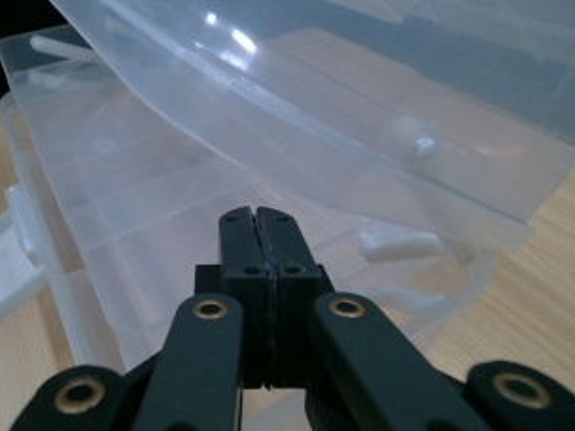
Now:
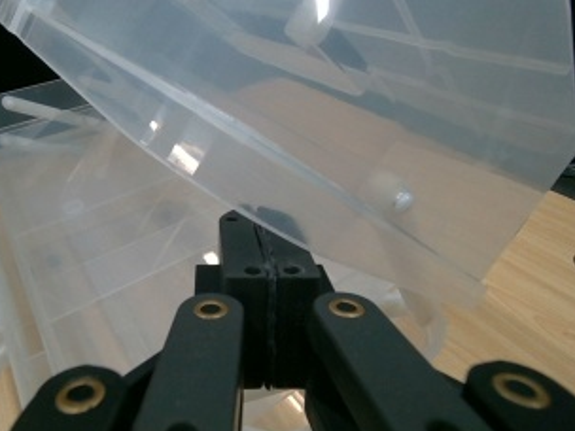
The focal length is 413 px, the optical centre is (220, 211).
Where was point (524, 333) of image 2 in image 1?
[560, 289]
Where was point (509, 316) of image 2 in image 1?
[545, 272]
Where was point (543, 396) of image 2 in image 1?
on the gripper
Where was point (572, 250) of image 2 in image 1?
out of view
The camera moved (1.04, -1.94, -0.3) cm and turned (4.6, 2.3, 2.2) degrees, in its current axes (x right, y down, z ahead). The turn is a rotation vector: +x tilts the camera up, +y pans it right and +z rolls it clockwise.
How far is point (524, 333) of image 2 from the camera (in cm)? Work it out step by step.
In image 1: (560, 289)
Lens distortion: small
With the camera's turn undone = (560, 289) rotated by (-4.6, -2.3, -2.2) degrees = (542, 308)
Shift in y = 308 - 333 = -25 px
Pixels from centre = 308 - 211 = 97 px
Depth = (focal length * move down - pixels from centre * move ahead) / shift = (413 * (-1.94) - 97 * (-0.3)) / (-25) = (-801.22 - (-29.1)) / (-25) = -772.12 / (-25) = 30.9 cm
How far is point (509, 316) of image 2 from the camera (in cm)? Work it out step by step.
In image 1: (545, 272)
Lens distortion: small
With the camera's turn undone = (545, 272) rotated by (-4.6, -2.3, -2.2) degrees = (526, 292)
Shift in y = 292 - 316 = -24 px
Pixels from centre = 292 - 211 = 81 px
Depth = (focal length * move down - pixels from centre * move ahead) / shift = (413 * (-1.94) - 81 * (-0.3)) / (-24) = (-801.22 - (-24.3)) / (-24) = -776.92 / (-24) = 32.4 cm
